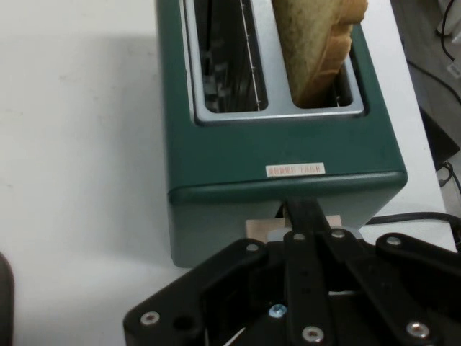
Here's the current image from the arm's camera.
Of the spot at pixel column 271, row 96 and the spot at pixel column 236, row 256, the spot at pixel column 236, row 256 is higher.
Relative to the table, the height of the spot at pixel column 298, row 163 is 15.7 centimeters.
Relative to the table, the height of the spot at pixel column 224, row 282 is 21.8 centimeters.
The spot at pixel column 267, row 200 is 14.6 centimeters above the table.
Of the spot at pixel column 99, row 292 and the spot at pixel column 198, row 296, the spot at pixel column 198, row 296 is higher.
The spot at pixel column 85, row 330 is 0.0 centimeters above the table.
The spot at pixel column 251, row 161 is 15.7 centimeters above the table.
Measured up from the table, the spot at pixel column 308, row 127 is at 15.7 centimeters.
